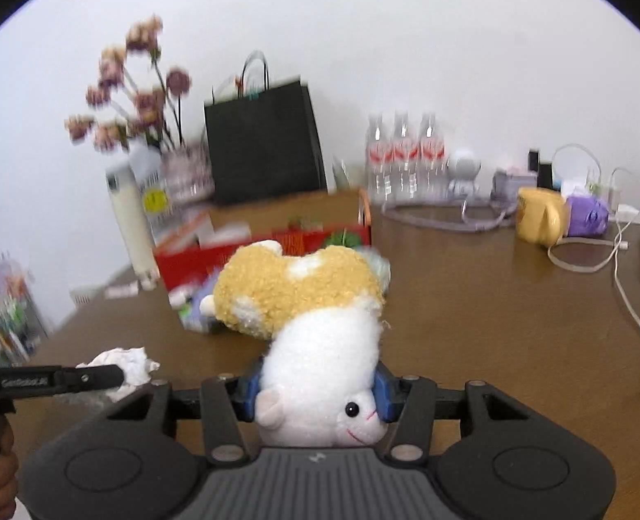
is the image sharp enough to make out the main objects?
Yes, it's a little soft but the main objects are easy to make out.
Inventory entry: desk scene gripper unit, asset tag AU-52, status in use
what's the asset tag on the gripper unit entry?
The asset tag is AU-52.
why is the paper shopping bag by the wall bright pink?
It isn't pink, the bag by the wall is black.
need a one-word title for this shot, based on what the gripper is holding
Plushie
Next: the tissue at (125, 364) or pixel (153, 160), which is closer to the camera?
tissue at (125, 364)
